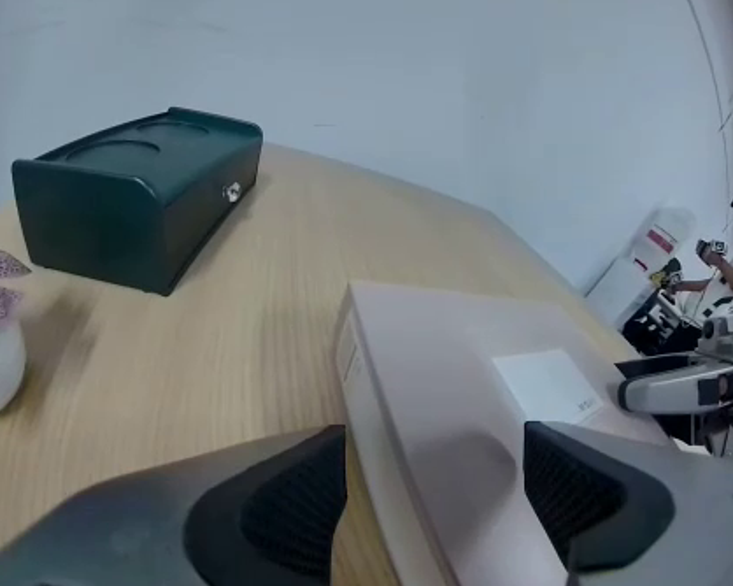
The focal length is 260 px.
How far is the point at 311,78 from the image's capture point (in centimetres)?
51.8

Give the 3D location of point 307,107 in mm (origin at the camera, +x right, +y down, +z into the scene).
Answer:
(-155, -425, 562)

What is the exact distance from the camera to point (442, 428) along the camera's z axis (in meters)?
0.098

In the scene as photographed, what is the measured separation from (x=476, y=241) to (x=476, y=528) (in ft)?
1.638

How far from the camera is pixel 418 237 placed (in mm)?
401

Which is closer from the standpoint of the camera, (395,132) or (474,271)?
(474,271)

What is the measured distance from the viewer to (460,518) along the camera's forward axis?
2.81 inches

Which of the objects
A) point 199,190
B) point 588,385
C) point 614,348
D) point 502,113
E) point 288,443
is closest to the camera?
point 288,443

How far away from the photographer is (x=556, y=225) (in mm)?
926

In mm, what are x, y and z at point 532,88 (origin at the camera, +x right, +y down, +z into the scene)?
(444, -613, 560)

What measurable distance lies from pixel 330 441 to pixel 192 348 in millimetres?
126

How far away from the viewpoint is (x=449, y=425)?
0.100 m

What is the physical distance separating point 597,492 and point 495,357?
10.6 cm

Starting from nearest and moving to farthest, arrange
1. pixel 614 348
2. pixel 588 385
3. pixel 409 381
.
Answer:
pixel 409 381 < pixel 588 385 < pixel 614 348

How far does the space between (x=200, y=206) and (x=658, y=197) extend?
198.6cm

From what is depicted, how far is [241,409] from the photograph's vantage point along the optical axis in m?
0.140

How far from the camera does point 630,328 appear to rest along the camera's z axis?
1.412m

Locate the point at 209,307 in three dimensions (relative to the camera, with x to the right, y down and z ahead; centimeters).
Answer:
(-11.2, 1.0, 18.6)

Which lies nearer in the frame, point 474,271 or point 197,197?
point 197,197

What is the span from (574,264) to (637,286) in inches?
20.08

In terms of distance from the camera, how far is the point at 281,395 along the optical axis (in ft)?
0.503

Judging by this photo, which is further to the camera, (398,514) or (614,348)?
(614,348)

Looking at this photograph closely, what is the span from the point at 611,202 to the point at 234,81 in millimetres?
1499
